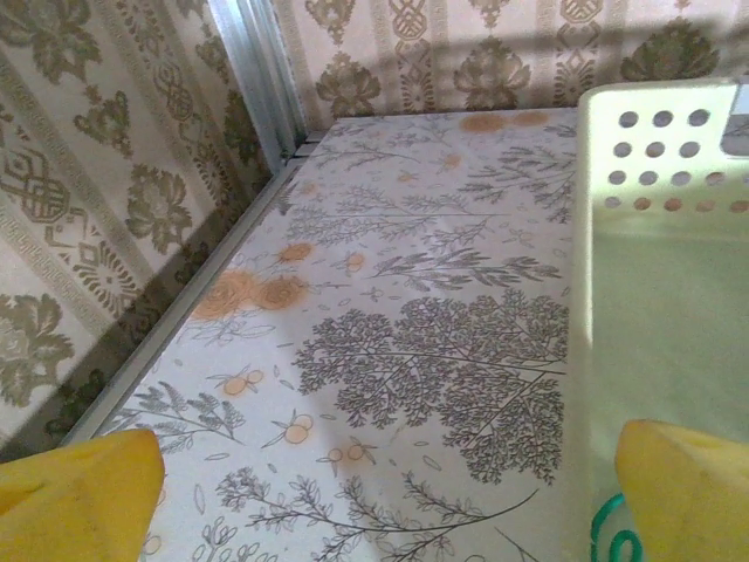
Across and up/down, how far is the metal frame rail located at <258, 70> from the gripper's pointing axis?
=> Go 12.1 centimeters left and 6.4 centimeters up.
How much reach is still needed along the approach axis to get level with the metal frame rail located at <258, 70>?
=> 41.9 centimeters in the pointing direction.
